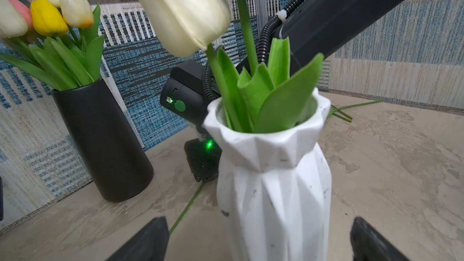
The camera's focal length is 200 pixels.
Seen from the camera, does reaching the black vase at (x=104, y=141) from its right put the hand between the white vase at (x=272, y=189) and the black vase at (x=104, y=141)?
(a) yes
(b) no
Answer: a
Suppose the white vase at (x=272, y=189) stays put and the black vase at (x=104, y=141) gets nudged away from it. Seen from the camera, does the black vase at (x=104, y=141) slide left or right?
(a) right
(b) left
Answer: b
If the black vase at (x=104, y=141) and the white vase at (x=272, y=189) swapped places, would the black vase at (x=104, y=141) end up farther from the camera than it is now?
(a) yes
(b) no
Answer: b
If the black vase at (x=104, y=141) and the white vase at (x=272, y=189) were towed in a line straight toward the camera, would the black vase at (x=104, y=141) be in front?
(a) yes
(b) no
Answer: b
